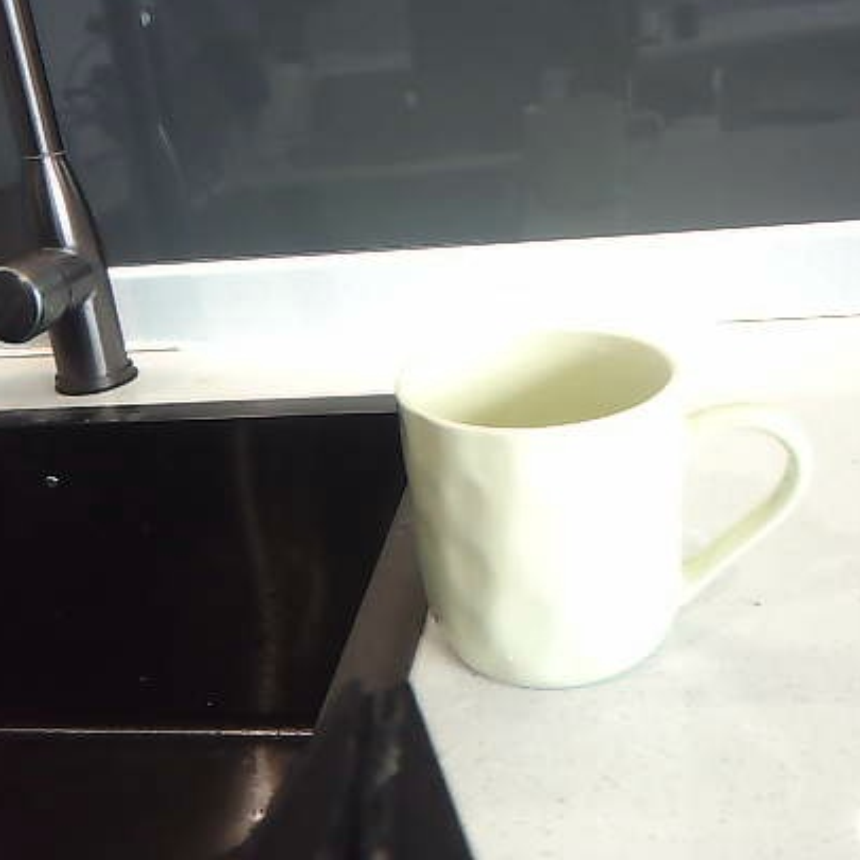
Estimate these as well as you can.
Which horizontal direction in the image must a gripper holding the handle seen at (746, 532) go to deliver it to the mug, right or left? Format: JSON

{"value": "left"}

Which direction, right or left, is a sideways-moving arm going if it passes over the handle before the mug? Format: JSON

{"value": "left"}

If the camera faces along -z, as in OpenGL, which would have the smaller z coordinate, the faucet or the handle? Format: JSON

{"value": "the faucet"}

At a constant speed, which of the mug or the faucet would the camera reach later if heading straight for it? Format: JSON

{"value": "the faucet"}

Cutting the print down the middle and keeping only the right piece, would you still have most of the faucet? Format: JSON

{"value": "no"}

